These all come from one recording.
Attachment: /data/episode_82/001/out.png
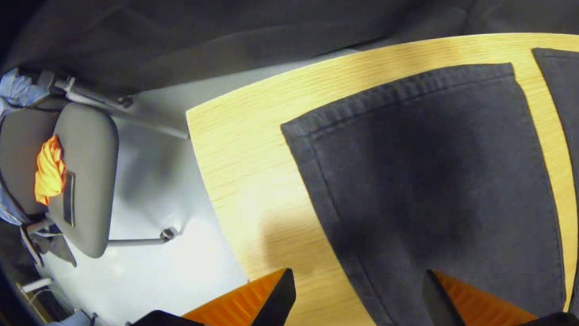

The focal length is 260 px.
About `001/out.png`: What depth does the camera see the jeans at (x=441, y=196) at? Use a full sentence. In camera coordinates, the jeans at (x=441, y=196) have a depth of 6.6 inches.
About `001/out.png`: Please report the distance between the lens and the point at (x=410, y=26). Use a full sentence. Looking through the camera, the point at (x=410, y=26) is about 27.0 inches away.
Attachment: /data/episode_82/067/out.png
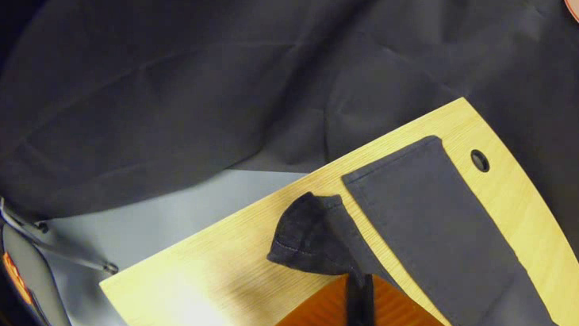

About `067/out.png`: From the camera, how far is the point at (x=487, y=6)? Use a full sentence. The z-distance from the camera to the point at (x=487, y=6) is 14.2 inches.
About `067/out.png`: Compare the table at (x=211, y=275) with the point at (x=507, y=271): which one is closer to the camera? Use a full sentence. Out of the table at (x=211, y=275) and the point at (x=507, y=271), closest to the camera is the table at (x=211, y=275).
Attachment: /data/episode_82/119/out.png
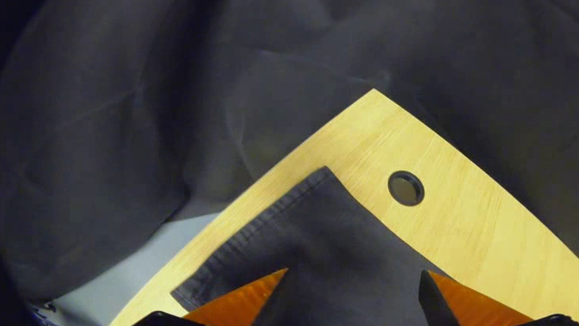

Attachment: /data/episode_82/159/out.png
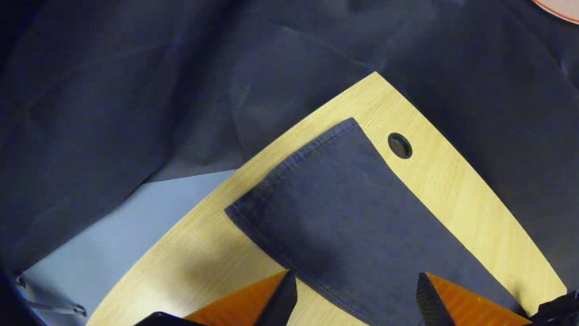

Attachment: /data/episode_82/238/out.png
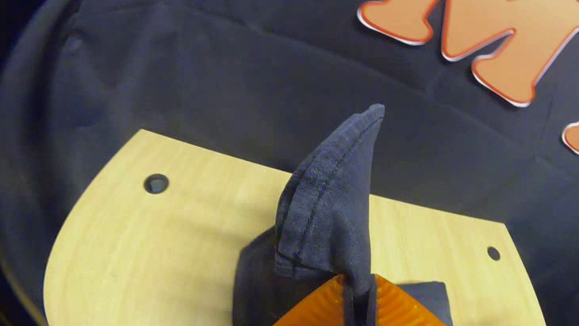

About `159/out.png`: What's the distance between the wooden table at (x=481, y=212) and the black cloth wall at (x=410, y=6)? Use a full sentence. The Euclidean distance from the wooden table at (x=481, y=212) to the black cloth wall at (x=410, y=6) measures 21.2 inches.
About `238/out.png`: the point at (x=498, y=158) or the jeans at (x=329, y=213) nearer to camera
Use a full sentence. Of the point at (x=498, y=158) and the jeans at (x=329, y=213), the lower depth value goes to the jeans at (x=329, y=213).
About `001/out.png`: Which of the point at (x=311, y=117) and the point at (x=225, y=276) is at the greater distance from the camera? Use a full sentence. Of the point at (x=311, y=117) and the point at (x=225, y=276), the one farther from the camera is the point at (x=225, y=276).
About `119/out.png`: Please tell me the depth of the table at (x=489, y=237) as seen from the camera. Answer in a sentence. The distance from the camera to the table at (x=489, y=237) comes out to 10.8 inches.
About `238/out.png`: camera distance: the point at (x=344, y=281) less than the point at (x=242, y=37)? Yes.
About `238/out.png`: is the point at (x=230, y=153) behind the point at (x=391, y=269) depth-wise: Yes.
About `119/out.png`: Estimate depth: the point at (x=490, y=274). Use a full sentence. The estimated depth of the point at (x=490, y=274) from the camera is 9.4 inches.
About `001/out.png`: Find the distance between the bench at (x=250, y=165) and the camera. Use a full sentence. The range from the camera to the bench at (x=250, y=165) is 7.7 inches.
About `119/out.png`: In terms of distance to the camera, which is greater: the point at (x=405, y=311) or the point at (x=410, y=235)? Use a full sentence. Of the point at (x=405, y=311) and the point at (x=410, y=235), the one farther from the camera is the point at (x=410, y=235).
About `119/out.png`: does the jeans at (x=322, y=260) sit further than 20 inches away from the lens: No.
